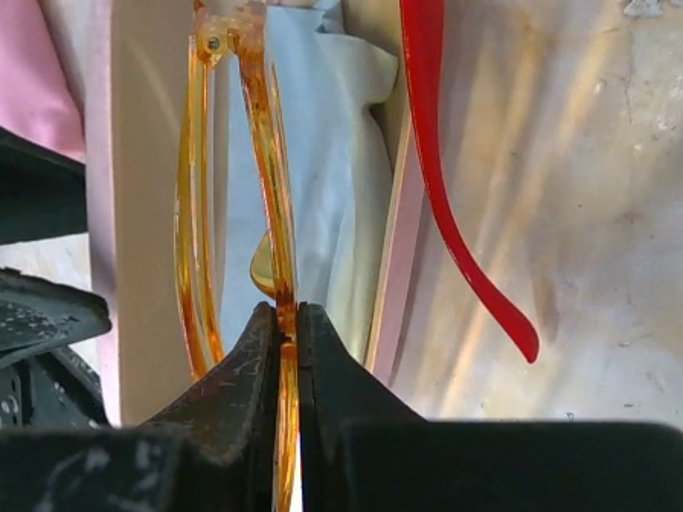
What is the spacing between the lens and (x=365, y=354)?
197 millimetres

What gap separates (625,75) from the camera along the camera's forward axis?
14.2 centimetres

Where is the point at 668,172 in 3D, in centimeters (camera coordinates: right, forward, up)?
(7.7, 14.3, 2.0)

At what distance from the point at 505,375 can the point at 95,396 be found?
304 mm

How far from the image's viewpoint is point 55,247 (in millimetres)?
352

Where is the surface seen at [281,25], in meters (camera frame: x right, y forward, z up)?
(-0.018, 0.176, 0.069)

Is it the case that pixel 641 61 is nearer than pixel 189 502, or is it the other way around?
pixel 189 502

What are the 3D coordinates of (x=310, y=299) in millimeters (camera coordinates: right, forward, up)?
(-10, 191, -14)

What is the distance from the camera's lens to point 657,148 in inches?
5.61

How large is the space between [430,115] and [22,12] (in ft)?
0.758

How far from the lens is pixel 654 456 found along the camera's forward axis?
3.5 cm

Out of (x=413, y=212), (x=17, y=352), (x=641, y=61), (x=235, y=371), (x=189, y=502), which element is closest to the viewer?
(x=189, y=502)

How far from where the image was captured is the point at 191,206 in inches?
4.97

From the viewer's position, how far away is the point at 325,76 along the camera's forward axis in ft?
0.555

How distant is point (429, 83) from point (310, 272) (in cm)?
7.0

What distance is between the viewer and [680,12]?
0.132m

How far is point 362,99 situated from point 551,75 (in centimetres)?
5.0

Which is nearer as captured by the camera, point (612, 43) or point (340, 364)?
point (340, 364)

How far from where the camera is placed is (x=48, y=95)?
11.06 inches

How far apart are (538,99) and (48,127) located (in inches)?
9.22

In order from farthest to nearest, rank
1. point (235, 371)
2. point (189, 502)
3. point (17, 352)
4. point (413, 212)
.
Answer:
point (413, 212) → point (17, 352) → point (235, 371) → point (189, 502)

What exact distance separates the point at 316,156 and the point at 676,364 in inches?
4.32

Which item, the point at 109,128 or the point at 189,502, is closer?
the point at 189,502
